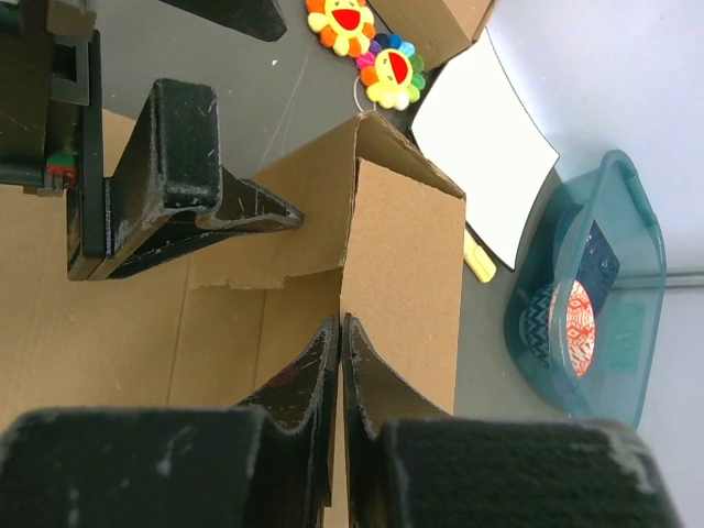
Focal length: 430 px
What direction should the gripper shift laterally to get closer to the yellow marker at pixel (x=480, y=263)? right
Please determine whether the orange flower toy at pixel (x=343, y=22) exceeds 20 centimeters in straight-line distance from the gripper's fingertips. yep
The orange flower toy at pixel (x=343, y=22) won't move. To reach it, does the yellow marker at pixel (x=480, y=263) go up or down in the image? up
If the gripper were moved 16 centimeters forward, would its fingertips pass beyond the yellow marker at pixel (x=480, y=263)? nope
